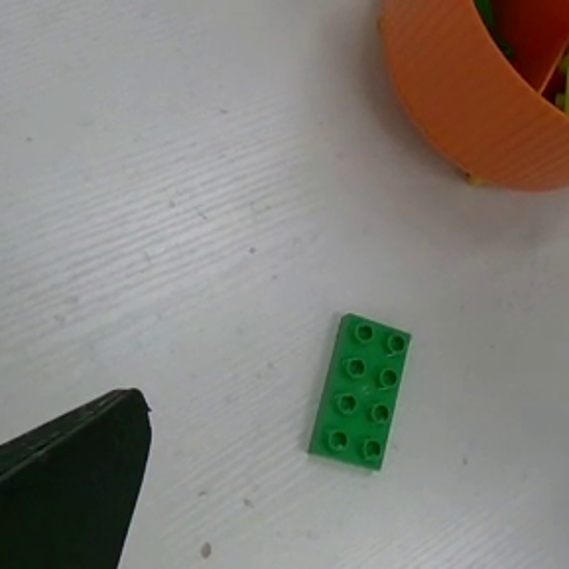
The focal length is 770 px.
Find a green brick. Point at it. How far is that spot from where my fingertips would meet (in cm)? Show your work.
Where the fingertips would meet: at (371, 406), depth ≈ 14.9 cm
Green brick: at (367, 361), depth ≈ 34.2 cm
Ahead = object depth - fingertip depth = 34.2 - 14.9 = 19.3 cm
Right of the fingertips ≈ -0.9 cm
Down from the fingertips ≈ 0.1 cm
Total distance = √(ahead² + right² + down²) = √(19.3² + (-0.9)² + 0.1²) = 19.3 cm
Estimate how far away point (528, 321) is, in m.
0.392
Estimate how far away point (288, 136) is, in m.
0.352
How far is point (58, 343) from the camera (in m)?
0.297
